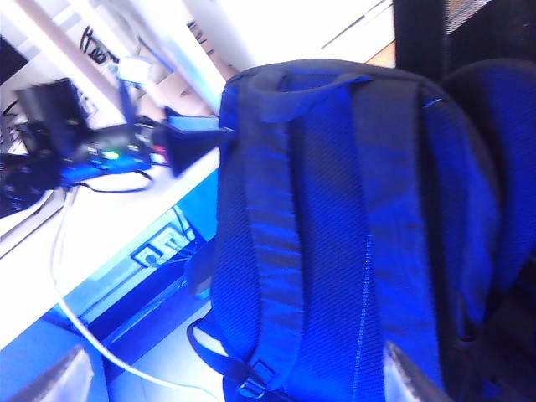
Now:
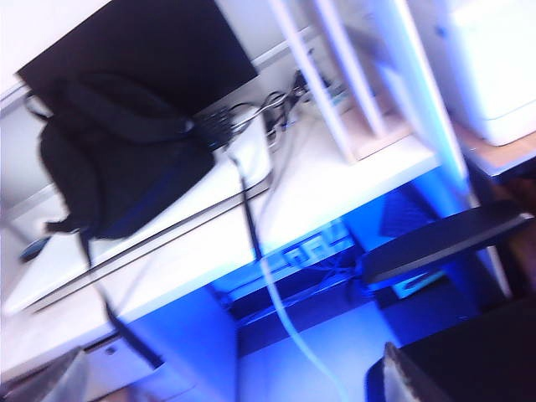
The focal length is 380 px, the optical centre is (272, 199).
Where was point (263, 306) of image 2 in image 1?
[124, 318]
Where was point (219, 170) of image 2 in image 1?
out of view
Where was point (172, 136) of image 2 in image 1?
out of view
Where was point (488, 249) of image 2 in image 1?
hidden
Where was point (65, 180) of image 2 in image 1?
out of view
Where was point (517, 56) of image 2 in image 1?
[289, 17]
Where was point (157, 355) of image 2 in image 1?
out of view
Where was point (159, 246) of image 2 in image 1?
out of view
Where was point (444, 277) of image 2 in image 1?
hidden
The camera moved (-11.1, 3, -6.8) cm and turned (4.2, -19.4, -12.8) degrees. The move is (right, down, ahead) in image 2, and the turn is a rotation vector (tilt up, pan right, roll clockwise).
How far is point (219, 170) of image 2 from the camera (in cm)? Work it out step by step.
Same point in image 1: out of view, so can't triangulate
Depth by eye ≈ 88.7 cm
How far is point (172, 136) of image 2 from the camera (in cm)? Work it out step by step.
Same point in image 1: out of view, so can't triangulate
Depth by eye ≈ 82.8 cm
